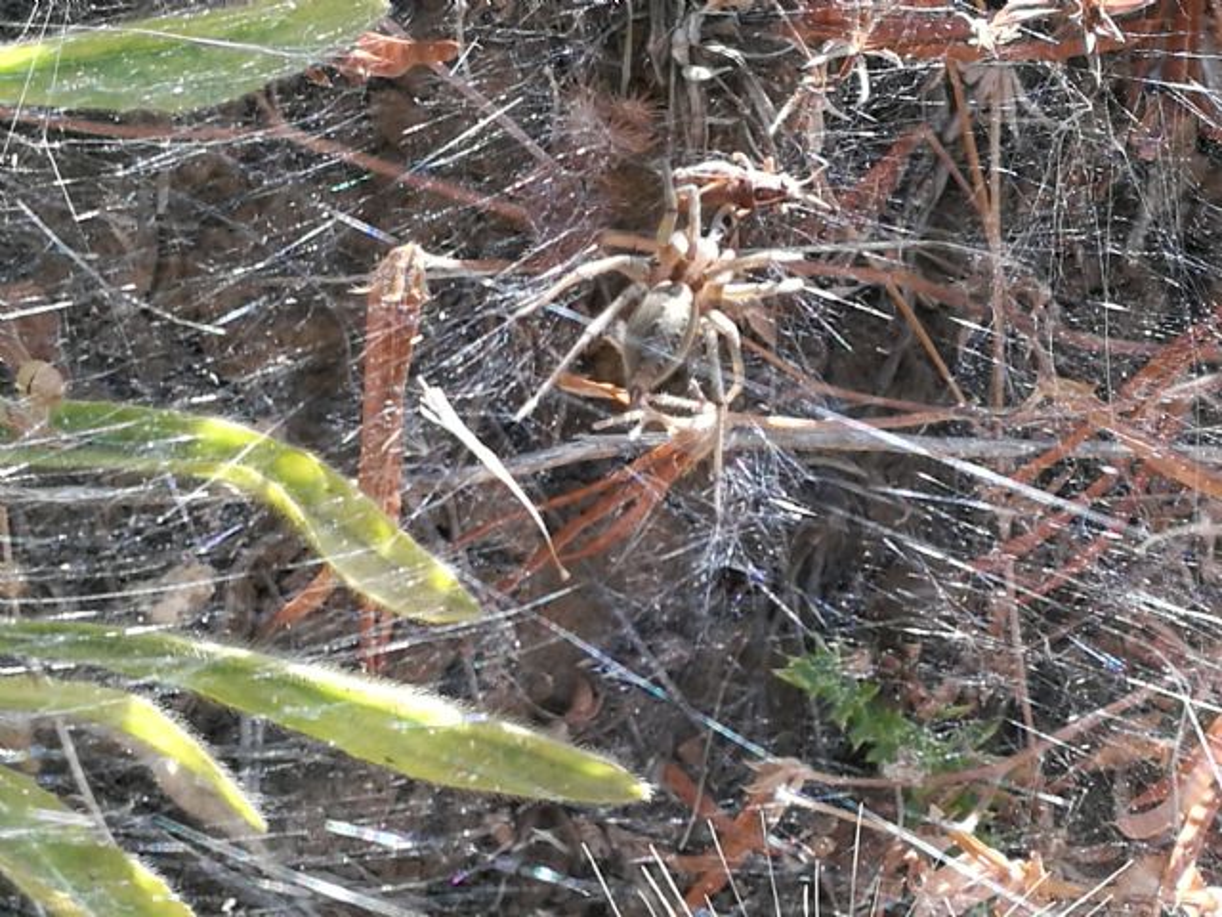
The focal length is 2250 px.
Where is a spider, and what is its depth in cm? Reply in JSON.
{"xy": [669, 300], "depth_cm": 24.0}
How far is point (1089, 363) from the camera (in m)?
0.280
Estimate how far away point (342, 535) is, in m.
0.232
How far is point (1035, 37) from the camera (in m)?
0.273
